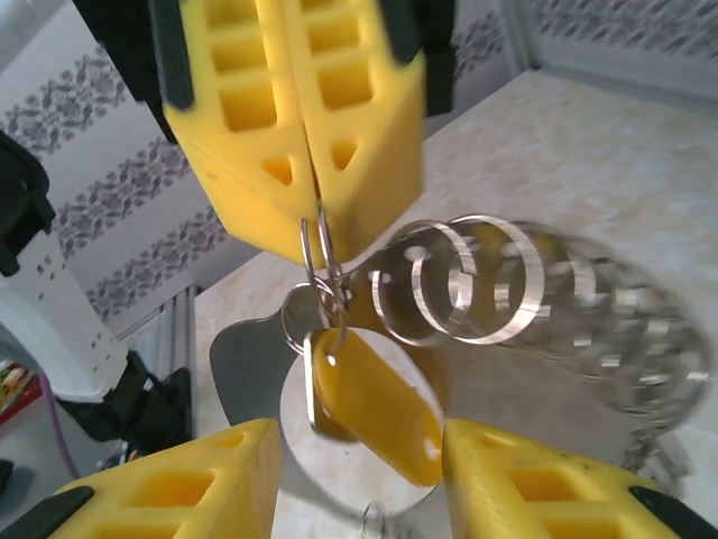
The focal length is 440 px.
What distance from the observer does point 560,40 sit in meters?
0.70

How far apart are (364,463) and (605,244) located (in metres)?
0.32

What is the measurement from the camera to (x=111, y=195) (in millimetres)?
700

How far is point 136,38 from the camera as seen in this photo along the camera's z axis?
0.12 meters

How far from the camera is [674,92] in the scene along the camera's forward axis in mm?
550

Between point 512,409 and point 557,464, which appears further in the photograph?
point 512,409

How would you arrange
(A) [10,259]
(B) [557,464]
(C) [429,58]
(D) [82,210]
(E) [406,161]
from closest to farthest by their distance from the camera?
(B) [557,464] < (E) [406,161] < (C) [429,58] < (A) [10,259] < (D) [82,210]

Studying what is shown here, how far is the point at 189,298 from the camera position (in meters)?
0.79

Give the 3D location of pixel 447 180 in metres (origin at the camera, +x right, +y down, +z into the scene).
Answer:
(0.130, -0.139, 0.653)

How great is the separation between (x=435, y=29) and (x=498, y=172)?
0.50 m

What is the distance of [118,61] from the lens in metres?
0.12

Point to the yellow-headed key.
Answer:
(376,404)

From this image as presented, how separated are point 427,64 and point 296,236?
3.43 inches

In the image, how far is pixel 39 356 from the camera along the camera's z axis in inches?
16.07

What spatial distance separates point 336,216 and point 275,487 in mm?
57

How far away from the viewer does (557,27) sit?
687mm

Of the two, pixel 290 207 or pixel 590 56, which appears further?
pixel 590 56

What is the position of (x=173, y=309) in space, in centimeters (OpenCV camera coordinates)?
(-33.5, 6.3, 79.3)
